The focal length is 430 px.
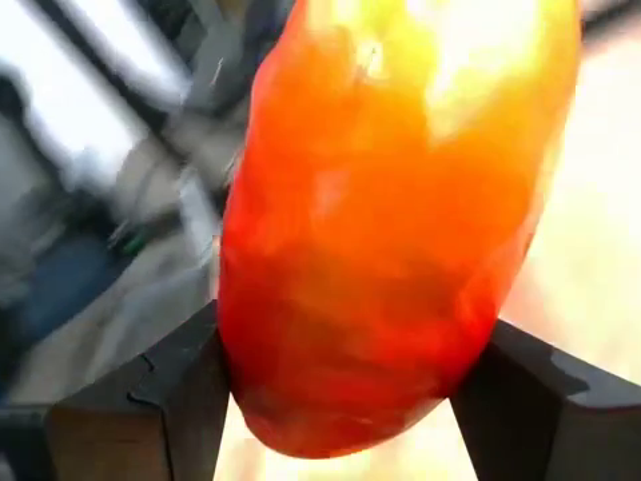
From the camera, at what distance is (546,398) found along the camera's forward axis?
6.3 centimetres

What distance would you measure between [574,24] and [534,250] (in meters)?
0.447

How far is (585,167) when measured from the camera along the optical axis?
50.6cm

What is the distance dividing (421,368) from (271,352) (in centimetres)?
2.6

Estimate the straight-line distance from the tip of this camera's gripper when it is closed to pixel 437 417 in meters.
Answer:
0.339

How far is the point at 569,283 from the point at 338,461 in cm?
27.9

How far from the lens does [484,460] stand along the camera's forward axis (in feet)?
0.265

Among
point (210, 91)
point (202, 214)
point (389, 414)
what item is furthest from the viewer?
point (210, 91)

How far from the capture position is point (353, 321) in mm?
71

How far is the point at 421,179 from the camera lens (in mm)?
61

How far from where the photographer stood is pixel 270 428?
0.092 m

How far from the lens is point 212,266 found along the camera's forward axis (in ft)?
2.327

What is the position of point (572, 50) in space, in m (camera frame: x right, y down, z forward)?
(0.036, -0.027, 0.064)

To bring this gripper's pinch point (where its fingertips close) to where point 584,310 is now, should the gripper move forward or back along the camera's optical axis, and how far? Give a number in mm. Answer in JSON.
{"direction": "forward", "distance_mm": 295}

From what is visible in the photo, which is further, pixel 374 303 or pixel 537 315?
pixel 537 315

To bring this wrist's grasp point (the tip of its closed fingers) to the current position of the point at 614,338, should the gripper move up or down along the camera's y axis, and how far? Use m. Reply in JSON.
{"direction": "down", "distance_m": 0.065}

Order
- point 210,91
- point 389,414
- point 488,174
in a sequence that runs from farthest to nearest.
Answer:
point 210,91 > point 389,414 > point 488,174

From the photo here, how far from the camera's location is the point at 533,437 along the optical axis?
0.067m

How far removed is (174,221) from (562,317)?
68.1 cm

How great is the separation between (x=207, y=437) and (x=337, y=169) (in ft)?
0.180

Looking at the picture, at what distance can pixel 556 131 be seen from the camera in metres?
0.068

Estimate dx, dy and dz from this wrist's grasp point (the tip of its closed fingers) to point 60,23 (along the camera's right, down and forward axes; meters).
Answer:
(-0.349, -0.307, 0.439)

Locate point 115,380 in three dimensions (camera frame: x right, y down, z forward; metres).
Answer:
(-0.031, 0.021, 0.063)

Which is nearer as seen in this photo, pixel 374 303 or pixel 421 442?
pixel 374 303

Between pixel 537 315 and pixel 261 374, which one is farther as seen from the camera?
pixel 537 315

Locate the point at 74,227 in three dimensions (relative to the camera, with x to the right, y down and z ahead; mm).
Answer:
(-477, -25, 805)

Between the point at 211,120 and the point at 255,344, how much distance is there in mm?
659
